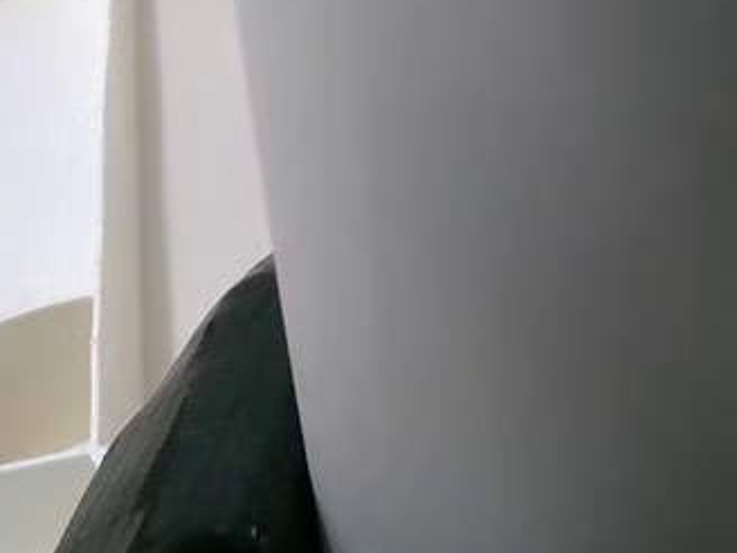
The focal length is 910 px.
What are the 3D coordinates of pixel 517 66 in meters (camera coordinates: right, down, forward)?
(0.007, -0.010, 0.041)

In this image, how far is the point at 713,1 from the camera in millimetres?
37

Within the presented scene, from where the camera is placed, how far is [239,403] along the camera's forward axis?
0.065 metres

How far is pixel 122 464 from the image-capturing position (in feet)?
0.218

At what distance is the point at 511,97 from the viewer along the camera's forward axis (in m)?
0.042

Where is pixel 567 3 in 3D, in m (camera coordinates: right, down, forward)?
(0.009, -0.012, 0.038)

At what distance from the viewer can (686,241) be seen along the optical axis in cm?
4.5

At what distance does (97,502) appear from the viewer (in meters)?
0.065

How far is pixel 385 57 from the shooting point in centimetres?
4.4

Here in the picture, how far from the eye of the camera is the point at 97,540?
62 mm

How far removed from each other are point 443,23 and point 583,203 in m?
0.011

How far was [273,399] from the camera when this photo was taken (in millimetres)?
65

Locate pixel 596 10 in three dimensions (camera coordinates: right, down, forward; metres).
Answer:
(0.010, -0.012, 0.038)
